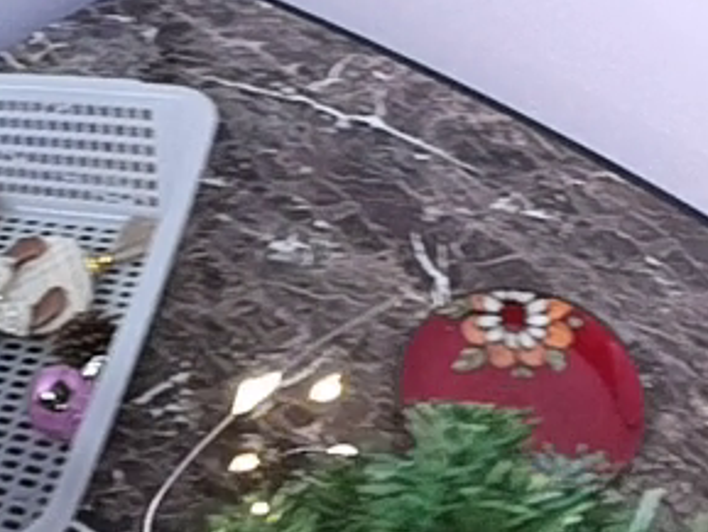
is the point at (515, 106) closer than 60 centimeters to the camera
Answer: No.
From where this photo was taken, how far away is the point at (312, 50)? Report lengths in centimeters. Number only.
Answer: 77.3
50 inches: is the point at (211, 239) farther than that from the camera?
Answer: No.
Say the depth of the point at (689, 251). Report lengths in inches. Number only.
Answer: 24.2
